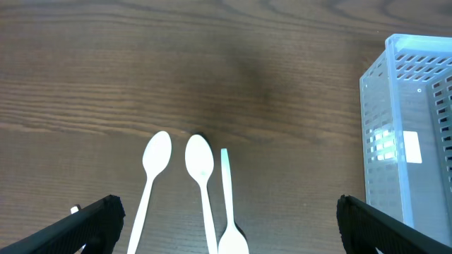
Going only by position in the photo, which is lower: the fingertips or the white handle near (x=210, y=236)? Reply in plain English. The white handle near (x=210, y=236) is lower in the photo.
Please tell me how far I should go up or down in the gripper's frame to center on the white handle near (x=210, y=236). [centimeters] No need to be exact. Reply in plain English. The gripper's vertical error to the white handle near (x=210, y=236), expressed in its own frame, is 18 centimeters down.
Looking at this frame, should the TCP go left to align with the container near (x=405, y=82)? No
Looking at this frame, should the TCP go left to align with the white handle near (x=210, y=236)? Yes
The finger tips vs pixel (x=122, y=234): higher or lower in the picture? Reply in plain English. The finger tips are higher in the picture.
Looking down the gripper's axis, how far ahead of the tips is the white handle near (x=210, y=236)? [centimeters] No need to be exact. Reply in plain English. Measured along the approach axis, the fingertips are short of the white handle near (x=210, y=236) by 13 centimeters.
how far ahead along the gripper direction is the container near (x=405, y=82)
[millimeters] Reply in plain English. Counting only the direction the gripper points, the container near (x=405, y=82) is ahead of the jaw tips by 270 millimeters.
